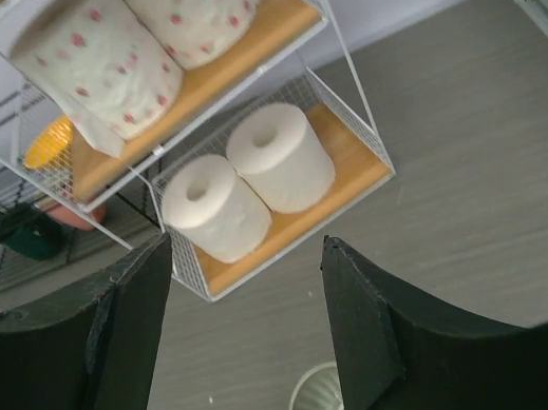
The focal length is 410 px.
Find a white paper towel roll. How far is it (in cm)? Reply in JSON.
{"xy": [209, 205], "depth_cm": 49.7}
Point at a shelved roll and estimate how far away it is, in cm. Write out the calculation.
Pixel: (87, 52)
Edge pixels: (56, 102), (145, 27)
Size in pixels = √((145 - 56)² + (102 - 27)²) = 116 px
Physical size ≈ 10.2 cm
Distance = focal length × physical size / size in pixels = 410 × 10.2 / 116 = 36.1 cm
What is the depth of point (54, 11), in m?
0.343
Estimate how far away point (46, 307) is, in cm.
8.1
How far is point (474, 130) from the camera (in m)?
0.509
